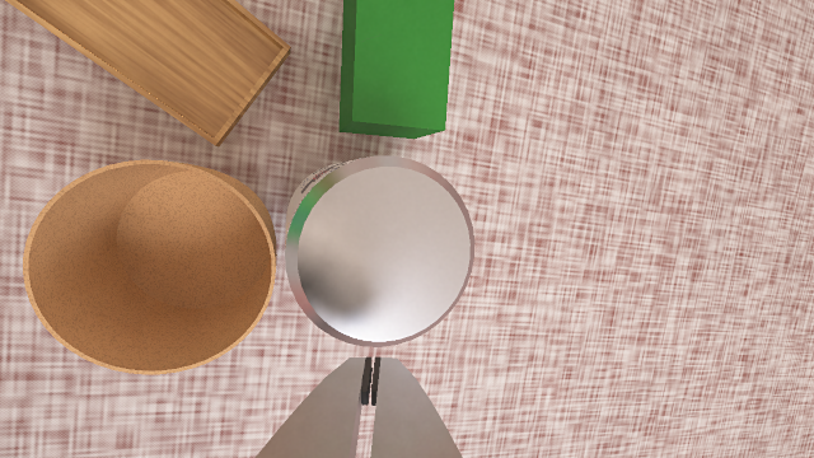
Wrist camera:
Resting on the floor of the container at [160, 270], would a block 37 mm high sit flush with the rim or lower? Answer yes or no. yes
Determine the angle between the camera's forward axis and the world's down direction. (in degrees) 19 deg
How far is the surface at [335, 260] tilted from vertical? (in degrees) 90 deg
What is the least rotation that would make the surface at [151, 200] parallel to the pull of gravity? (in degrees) 90 deg
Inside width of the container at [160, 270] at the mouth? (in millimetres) 83 mm
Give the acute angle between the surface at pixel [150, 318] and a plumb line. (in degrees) 2 deg
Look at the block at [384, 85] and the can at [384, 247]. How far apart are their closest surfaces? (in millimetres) 19 mm
